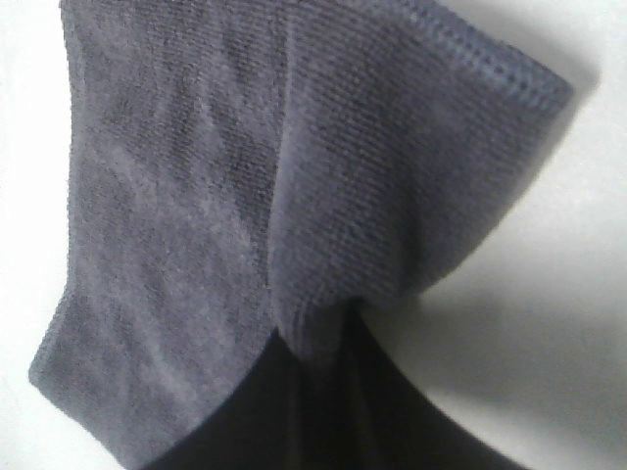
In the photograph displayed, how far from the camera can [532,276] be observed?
3.15 inches

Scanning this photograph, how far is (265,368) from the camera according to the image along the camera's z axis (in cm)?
8.9

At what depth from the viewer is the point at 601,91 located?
7.2cm

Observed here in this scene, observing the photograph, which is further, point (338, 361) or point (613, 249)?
point (338, 361)

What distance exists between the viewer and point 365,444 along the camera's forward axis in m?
0.067

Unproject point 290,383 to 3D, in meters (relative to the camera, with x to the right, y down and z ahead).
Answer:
(-0.004, 0.028, 0.084)

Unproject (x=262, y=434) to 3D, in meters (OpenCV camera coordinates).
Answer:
(-0.007, 0.030, 0.070)

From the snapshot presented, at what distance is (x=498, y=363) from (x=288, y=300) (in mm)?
41

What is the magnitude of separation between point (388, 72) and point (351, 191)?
0.072ft

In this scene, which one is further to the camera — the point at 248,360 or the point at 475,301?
the point at 248,360

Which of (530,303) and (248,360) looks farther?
(248,360)

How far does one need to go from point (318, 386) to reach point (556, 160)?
0.060 metres

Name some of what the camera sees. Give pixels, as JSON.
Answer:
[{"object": "cloth", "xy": [196, 196]}]

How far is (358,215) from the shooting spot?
0.091 metres

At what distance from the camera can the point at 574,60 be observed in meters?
0.073

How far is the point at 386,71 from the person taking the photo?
0.282 feet

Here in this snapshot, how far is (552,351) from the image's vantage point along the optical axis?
0.263 feet

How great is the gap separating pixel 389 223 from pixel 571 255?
3.0 cm
